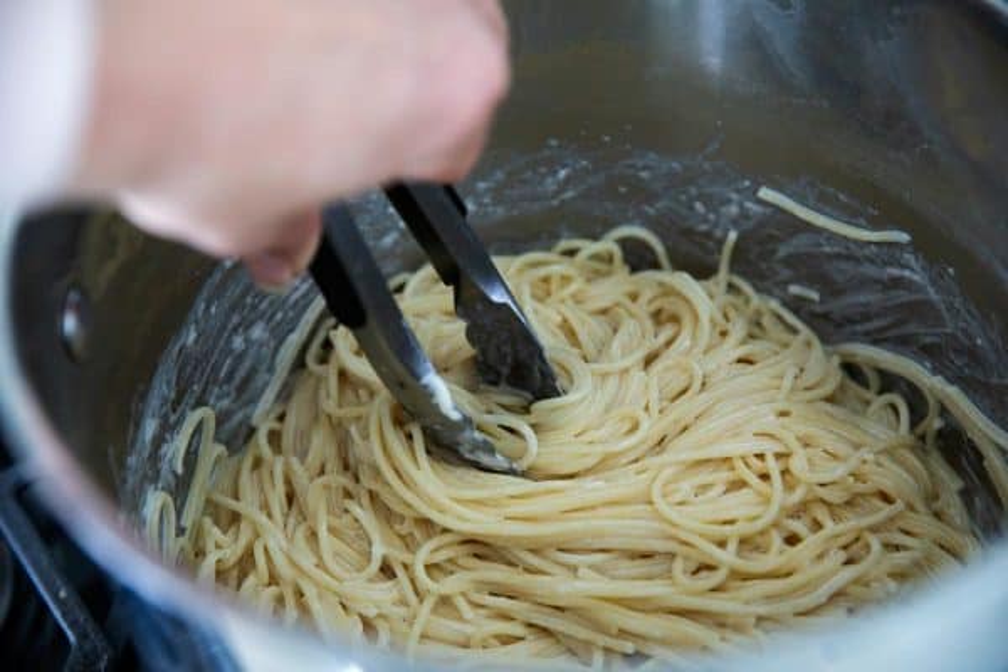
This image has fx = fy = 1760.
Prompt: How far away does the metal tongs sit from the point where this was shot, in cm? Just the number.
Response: 59.9

